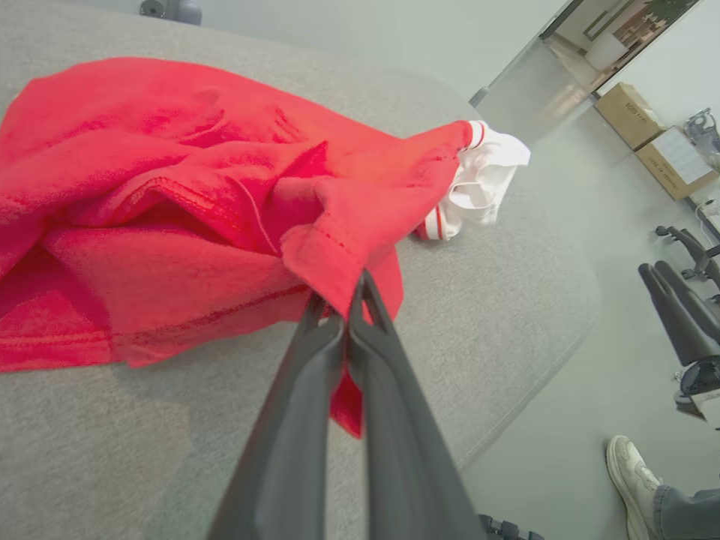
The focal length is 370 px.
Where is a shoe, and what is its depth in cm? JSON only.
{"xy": [636, 481], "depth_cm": 79.3}
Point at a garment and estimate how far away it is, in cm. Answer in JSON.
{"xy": [706, 516], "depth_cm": 61.7}
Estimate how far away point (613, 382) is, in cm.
106.7
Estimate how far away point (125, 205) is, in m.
0.16
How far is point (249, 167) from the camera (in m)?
0.18
